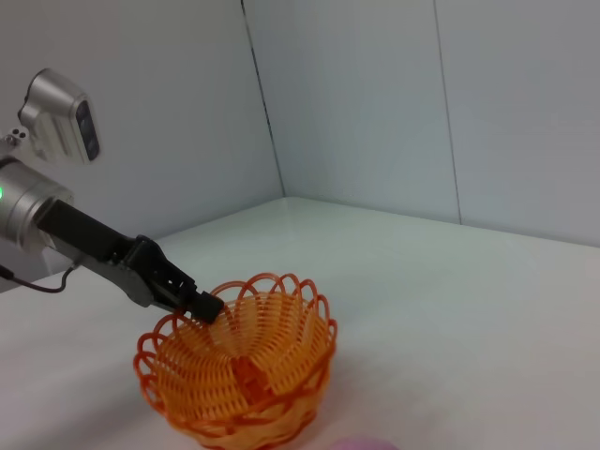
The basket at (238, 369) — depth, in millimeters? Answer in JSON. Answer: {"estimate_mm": 364}
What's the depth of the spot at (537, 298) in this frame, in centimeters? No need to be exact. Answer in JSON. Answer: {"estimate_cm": 41}
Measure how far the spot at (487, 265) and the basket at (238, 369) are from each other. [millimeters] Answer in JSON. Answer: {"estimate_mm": 242}
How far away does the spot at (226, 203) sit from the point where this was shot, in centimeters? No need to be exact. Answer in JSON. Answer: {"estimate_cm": 92}
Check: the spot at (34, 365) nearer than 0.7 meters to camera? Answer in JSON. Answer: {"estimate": true}
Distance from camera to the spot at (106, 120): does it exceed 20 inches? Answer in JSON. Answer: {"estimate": true}
